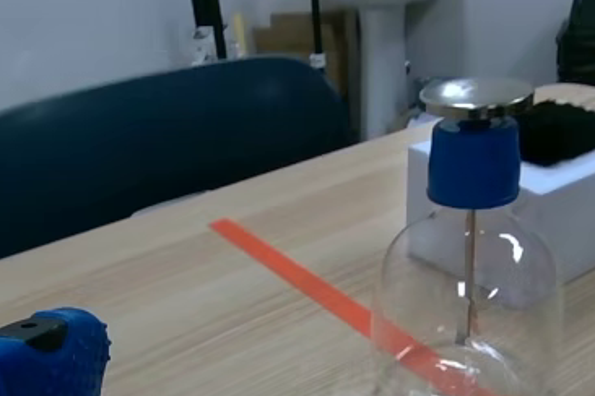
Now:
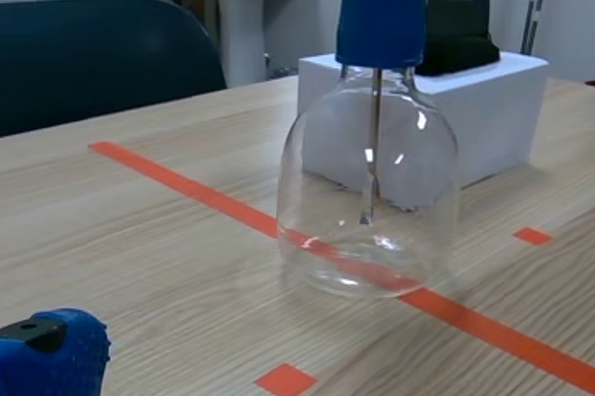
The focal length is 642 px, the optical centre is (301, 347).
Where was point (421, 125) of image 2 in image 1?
[517, 258]
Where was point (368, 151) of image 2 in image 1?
[458, 291]
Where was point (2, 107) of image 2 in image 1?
[138, 179]
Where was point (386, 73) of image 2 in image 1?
[478, 212]
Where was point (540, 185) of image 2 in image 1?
out of view
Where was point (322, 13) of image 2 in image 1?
[466, 17]
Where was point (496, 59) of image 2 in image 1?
out of view
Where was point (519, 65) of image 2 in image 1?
out of view
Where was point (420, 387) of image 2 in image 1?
out of view
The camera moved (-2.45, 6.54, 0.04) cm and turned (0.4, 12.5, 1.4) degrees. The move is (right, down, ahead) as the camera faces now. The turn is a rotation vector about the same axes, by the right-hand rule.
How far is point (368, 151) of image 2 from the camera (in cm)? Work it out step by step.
Match in image 1: (458, 291)
Lens distortion: small
Corrected for the turn = (458, 291) rotated by (-0.4, -12.5, -1.4) degrees = (314, 295)
Parallax in y = 295 - 151 = 144 px
Pixels from centre = 295 - 347 = -52 px
Depth = (focal length * move down - pixels from centre * move ahead) / parallax = (642 * 6.54 - (-52) * 0.04) / 144 = (4198.68 - (-2.08)) / 144 = 4200.76 / 144 = 29.2 cm
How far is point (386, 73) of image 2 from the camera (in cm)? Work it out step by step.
Match in image 1: (478, 212)
Lens distortion: small
Corrected for the turn = (478, 212) rotated by (-0.4, -12.5, -1.4) degrees = (330, 219)
Parallax in y = 219 - 73 = 146 px
Pixels from centre = 219 - 347 = -128 px
Depth = (focal length * move down - pixels from centre * move ahead) / parallax = (642 * 6.54 - (-128) * 0.04) / 146 = (4198.68 - (-5.12)) / 146 = 4203.8 / 146 = 28.8 cm
